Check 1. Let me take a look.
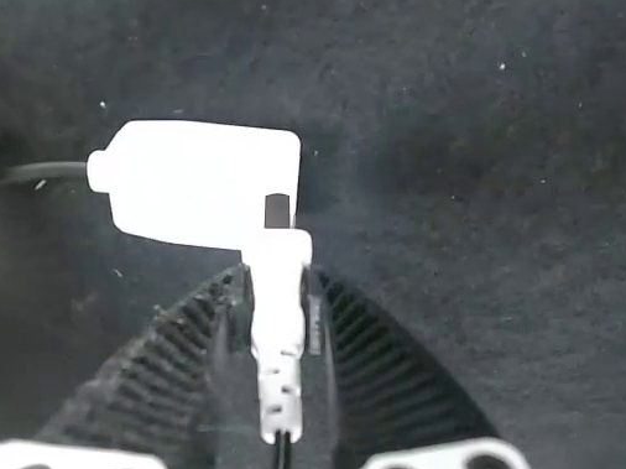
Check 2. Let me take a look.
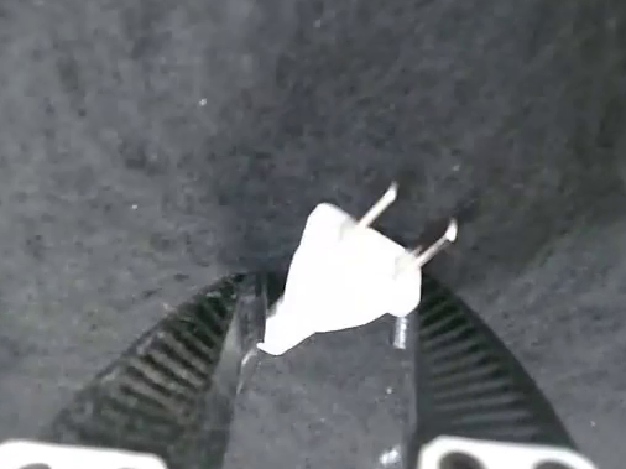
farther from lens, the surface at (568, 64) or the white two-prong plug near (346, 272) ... the white two-prong plug near (346, 272)
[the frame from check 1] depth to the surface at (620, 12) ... 5.2 inches
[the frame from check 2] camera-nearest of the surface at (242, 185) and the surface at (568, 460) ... the surface at (568, 460)
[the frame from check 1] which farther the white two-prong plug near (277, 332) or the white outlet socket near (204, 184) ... the white outlet socket
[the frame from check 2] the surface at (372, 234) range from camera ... 4.3 inches
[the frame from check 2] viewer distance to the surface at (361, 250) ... 4.3 inches
